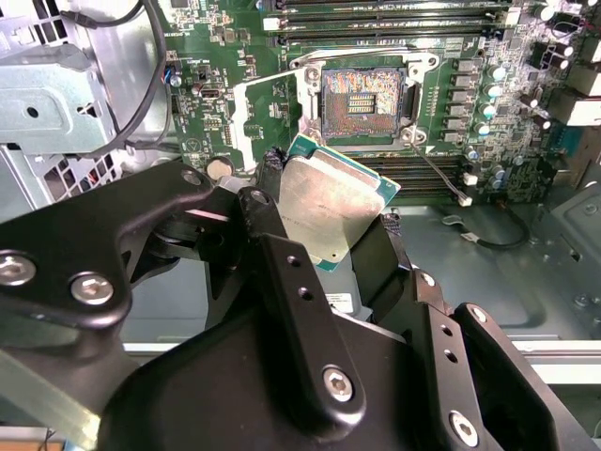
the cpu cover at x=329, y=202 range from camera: 14 centimetres
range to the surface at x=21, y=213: 24 centimetres
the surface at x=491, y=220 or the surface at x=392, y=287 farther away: the surface at x=491, y=220
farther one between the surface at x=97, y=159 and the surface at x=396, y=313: the surface at x=97, y=159
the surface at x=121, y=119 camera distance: 30 centimetres
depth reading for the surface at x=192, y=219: 11 centimetres
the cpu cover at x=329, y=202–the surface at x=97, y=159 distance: 23 centimetres
